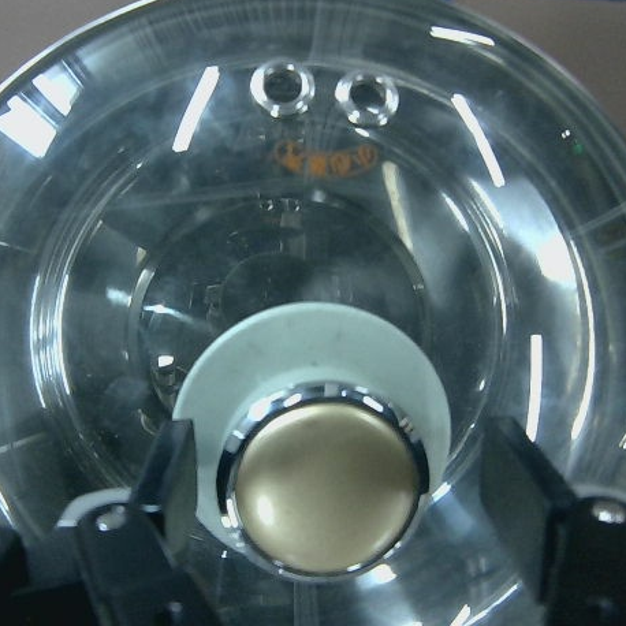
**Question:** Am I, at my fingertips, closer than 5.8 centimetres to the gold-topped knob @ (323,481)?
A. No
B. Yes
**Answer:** B

